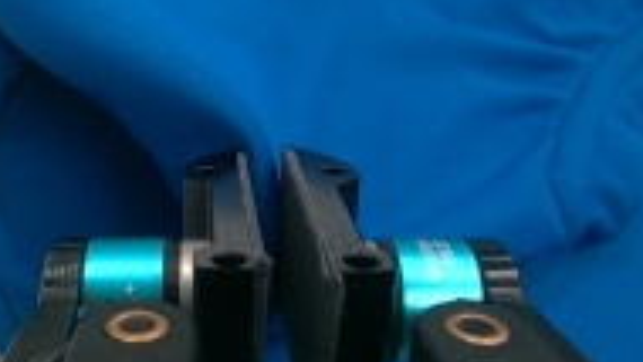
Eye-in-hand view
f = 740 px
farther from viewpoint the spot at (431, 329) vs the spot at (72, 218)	the spot at (72, 218)
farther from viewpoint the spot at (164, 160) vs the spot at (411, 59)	the spot at (411, 59)
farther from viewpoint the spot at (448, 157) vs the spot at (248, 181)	the spot at (448, 157)
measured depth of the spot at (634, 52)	0.223 m
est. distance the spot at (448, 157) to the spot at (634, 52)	0.078 m
